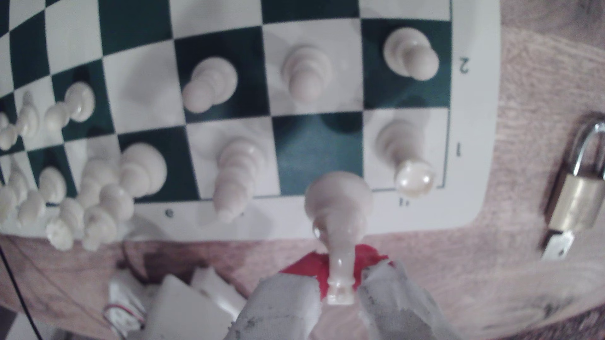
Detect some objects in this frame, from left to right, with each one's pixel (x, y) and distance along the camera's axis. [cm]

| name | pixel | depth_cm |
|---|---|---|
| white plastic part | [17, 182] | 15.9 |
| white plastic part | [27, 124] | 14.3 |
| white plastic part | [33, 208] | 14.0 |
| white plastic part | [52, 184] | 16.0 |
| white chess pawn | [60, 230] | 12.3 |
| white chess pawn | [78, 104] | 14.0 |
| white plastic part | [100, 227] | 11.9 |
| white plastic part | [113, 198] | 12.9 |
| green white chessboard | [137, 57] | 14.1 |
| white plastic part | [143, 169] | 15.2 |
| white chess pawn | [214, 80] | 13.3 |
| white chess pawn | [241, 162] | 14.8 |
| white plastic part | [307, 71] | 12.2 |
| white chess pawn | [338, 204] | 11.5 |
| white chess pawn | [400, 144] | 14.4 |
| white plastic part | [407, 52] | 12.0 |
| brass padlock | [577, 198] | 16.1 |

